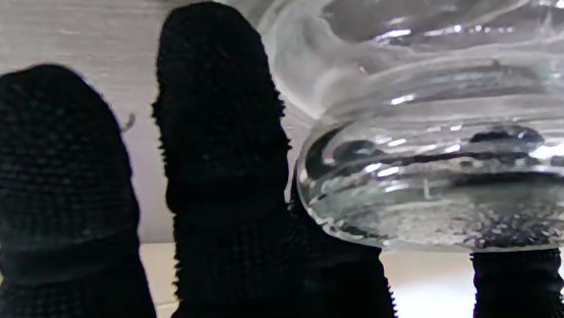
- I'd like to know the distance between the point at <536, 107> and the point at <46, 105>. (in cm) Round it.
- About 7 cm.
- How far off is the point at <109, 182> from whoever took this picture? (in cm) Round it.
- About 8 cm.
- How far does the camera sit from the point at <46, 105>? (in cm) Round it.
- About 8 cm.
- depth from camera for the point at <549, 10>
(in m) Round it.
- About 0.08 m.
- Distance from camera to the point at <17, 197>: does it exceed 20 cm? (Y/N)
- N.
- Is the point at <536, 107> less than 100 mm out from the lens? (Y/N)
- Y.
